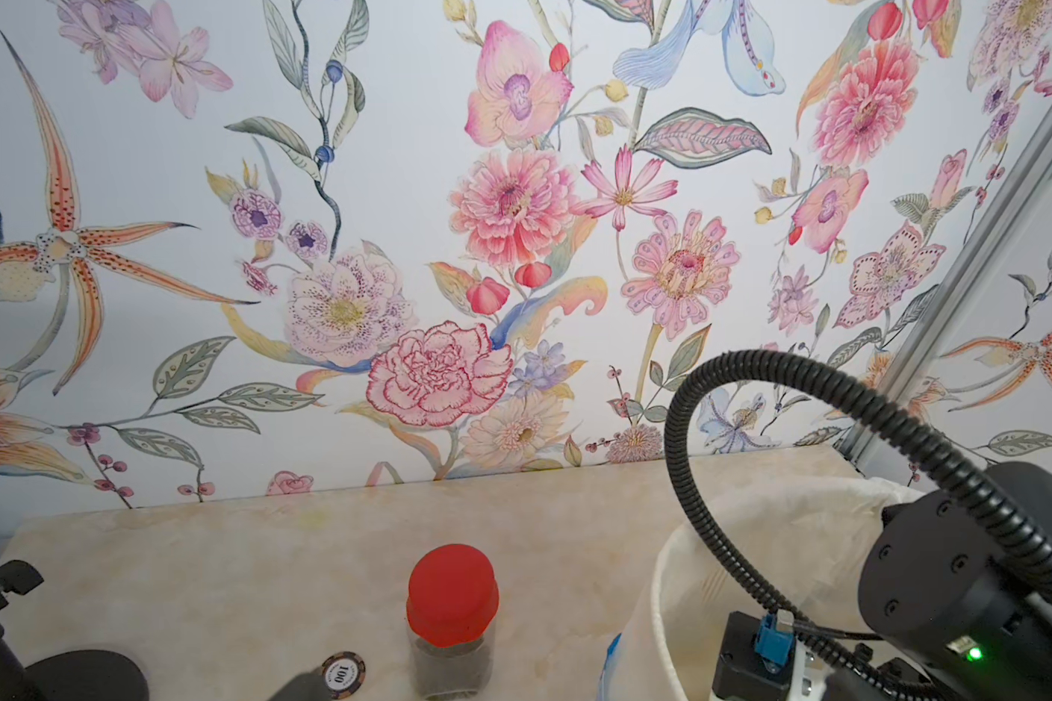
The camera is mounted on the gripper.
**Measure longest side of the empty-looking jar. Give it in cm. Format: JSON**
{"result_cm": 13.1}

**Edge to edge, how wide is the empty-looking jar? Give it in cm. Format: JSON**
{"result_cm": 6.2}

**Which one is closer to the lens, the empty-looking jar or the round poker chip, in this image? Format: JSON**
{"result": "empty-looking jar"}

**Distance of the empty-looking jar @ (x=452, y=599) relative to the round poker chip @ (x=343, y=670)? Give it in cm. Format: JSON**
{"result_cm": 16.0}

